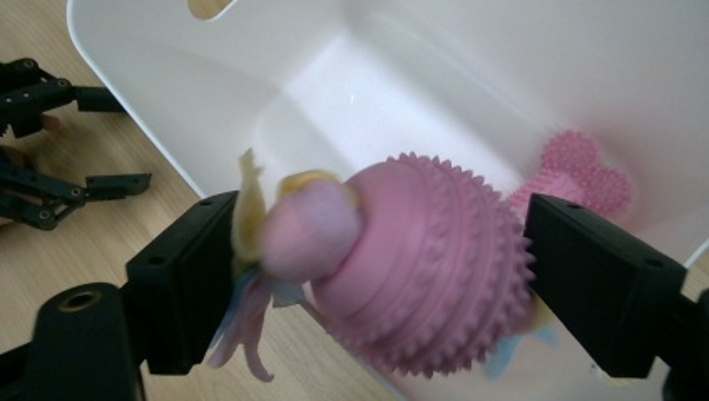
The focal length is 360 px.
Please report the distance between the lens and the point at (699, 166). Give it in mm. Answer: approx. 173 mm
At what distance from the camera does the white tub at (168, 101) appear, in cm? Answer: approx. 18.6 cm
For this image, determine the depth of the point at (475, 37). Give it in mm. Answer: approx. 240 mm
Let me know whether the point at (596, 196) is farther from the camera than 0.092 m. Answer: yes
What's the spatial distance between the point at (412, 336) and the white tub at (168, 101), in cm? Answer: approx. 17.3 cm
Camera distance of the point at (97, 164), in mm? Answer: approx. 295 mm
